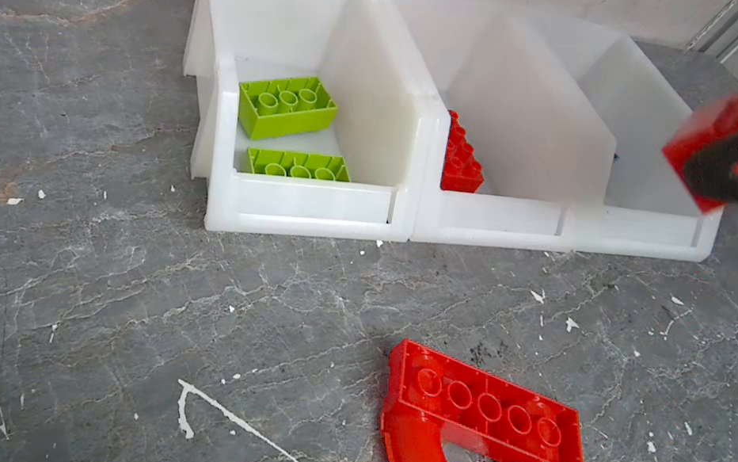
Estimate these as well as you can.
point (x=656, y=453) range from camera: 13.7 inches.
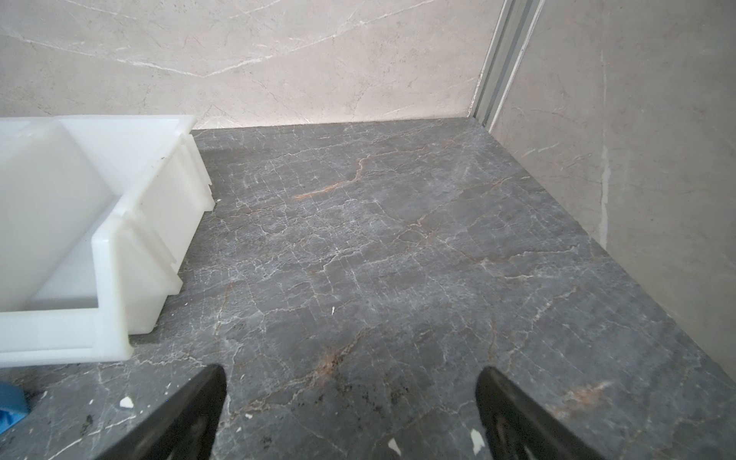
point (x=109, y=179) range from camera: 10.1 inches.
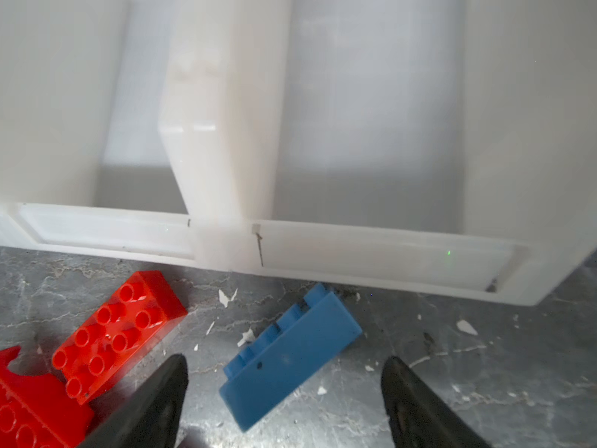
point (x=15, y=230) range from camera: 4.5 inches.
